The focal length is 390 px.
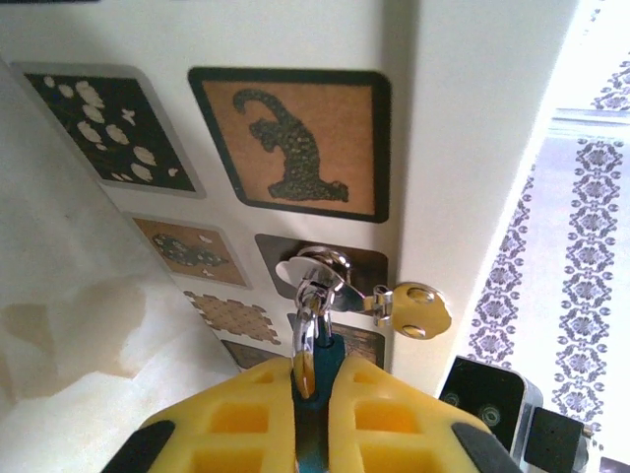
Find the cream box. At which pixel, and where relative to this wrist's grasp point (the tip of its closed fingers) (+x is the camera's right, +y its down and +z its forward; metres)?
(472,148), offset (0.021, -0.046, -0.044)

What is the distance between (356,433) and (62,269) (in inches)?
2.70

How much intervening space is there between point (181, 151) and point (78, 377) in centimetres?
6.2

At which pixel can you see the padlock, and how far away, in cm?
(317,399), 7.9 cm

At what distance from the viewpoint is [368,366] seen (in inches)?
3.40

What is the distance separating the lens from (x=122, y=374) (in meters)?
0.105

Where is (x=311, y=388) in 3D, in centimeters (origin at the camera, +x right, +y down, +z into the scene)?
(0.1, 3.0, 7.9)

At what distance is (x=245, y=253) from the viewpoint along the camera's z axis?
91mm

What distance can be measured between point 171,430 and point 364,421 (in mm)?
34

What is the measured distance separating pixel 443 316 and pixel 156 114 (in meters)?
0.066

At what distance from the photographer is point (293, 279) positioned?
8.8 centimetres

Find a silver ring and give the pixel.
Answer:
(320, 269)

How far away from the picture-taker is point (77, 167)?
3.23 inches

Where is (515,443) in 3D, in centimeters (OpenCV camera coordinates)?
(8.2, 8.1, 15.1)

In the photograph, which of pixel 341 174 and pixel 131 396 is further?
pixel 131 396

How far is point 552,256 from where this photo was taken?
2.187 ft

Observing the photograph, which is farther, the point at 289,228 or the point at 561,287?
the point at 561,287

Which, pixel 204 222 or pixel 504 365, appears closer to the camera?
pixel 204 222

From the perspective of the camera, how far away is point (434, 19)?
1.61 inches

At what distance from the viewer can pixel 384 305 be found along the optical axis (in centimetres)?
8.2
